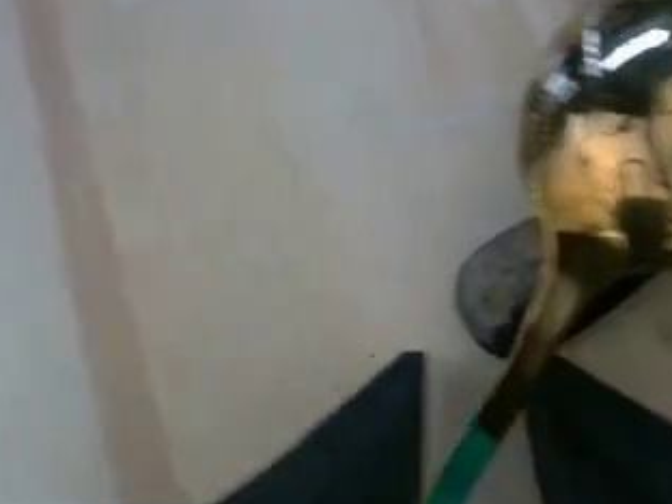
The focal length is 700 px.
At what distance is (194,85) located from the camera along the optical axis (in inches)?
4.71

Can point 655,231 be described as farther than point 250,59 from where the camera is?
No

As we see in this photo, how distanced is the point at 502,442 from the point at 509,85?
5.0cm

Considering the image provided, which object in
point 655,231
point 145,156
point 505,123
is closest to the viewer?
point 655,231

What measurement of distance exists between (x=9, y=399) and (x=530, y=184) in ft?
0.317

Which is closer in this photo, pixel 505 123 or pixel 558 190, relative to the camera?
pixel 558 190

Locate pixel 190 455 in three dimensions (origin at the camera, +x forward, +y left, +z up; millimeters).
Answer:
(111, 22, -32)

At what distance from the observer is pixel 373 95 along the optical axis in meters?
0.107

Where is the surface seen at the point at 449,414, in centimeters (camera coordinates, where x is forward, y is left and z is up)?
(9.4, -1.6, -2.2)

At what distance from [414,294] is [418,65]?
0.035 m

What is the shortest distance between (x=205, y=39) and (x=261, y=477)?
0.258 feet

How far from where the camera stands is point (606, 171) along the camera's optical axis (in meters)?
0.072

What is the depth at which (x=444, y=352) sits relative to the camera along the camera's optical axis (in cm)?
9.7

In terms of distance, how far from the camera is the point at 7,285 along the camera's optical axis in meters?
0.129

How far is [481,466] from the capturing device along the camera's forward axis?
8.6 cm

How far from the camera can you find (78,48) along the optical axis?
130 millimetres

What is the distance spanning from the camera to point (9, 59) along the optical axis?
13.5cm

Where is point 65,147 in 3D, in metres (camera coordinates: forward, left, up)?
(0.128, 0.047, 0.018)

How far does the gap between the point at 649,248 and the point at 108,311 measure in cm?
8.6

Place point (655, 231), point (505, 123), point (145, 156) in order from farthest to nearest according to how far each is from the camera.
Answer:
1. point (145, 156)
2. point (505, 123)
3. point (655, 231)

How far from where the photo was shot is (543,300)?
0.083 m
